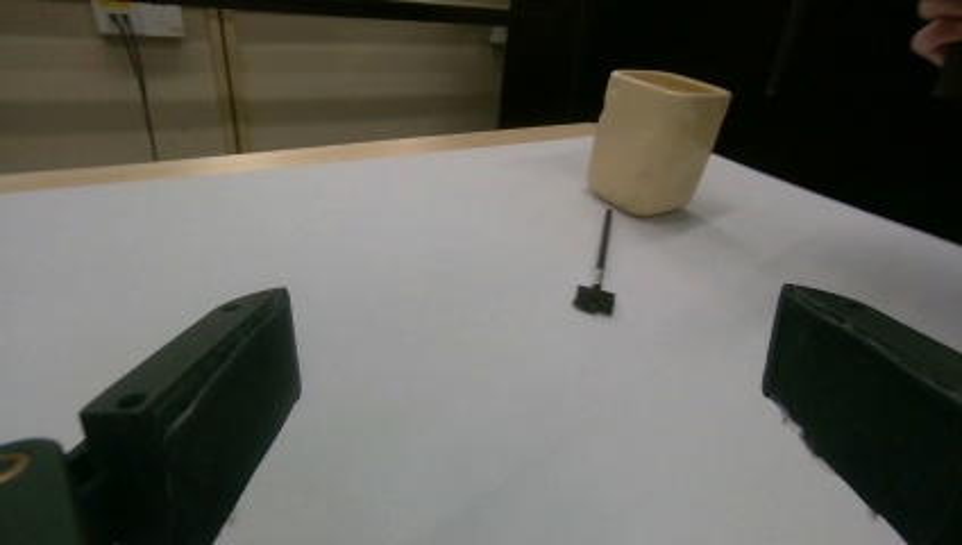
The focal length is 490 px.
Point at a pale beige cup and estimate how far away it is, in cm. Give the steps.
Pixel: (663, 116)
Opposite edges: (597, 127), (706, 160)
Apparent size = √((706 - 597)² + (160 - 127)²) = 114 px
True size ≈ 9.7 cm
Depth = focal length × true size / apparent size = 490 × 9.7 / 114 = 41.7 cm
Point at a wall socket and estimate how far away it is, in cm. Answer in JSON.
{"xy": [164, 26], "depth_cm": 117.2}
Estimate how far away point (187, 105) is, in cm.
129.3
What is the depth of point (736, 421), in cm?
24.5
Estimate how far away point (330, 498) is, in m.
0.184
